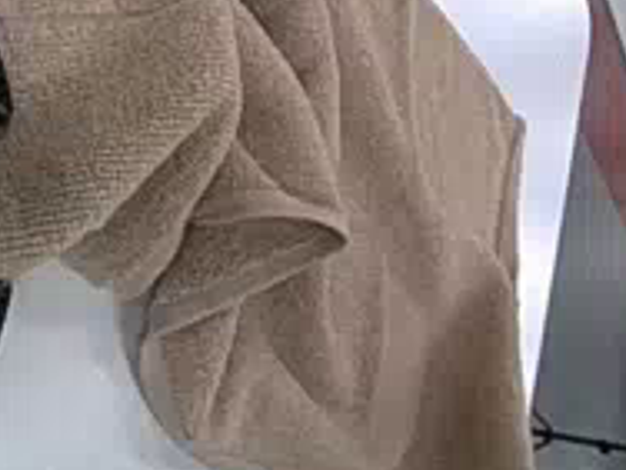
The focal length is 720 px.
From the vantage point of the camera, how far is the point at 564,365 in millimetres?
3134

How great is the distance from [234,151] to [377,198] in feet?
0.448

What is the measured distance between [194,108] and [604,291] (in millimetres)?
3689

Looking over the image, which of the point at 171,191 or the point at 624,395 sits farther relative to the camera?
the point at 624,395

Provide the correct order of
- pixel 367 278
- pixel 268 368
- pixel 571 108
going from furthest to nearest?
1. pixel 571 108
2. pixel 367 278
3. pixel 268 368

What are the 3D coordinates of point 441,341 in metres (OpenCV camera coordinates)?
(0.073, 0.061, 0.426)

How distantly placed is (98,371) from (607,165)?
3.774 meters

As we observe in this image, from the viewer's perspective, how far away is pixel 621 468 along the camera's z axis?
12.171 feet

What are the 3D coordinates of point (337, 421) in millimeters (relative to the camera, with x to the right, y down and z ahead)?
(11, 89, 354)

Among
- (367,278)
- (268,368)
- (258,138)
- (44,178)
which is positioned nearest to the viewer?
(44,178)

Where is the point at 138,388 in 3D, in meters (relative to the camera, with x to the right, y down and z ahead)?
(-0.066, 0.057, 0.269)

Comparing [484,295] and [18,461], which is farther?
[484,295]

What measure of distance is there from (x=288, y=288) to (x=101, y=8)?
14.4cm

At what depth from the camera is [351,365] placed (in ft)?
1.201

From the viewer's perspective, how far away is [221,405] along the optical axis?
0.288m

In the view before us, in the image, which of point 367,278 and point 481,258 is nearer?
point 367,278

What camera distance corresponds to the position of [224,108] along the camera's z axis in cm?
23.1

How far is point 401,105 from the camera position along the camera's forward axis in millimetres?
396

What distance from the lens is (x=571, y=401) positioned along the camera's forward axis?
3197mm

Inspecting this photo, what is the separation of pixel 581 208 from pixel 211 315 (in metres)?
3.321

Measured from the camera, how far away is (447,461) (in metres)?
0.417

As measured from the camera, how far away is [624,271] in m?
3.881

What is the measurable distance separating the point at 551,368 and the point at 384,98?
9.433 ft
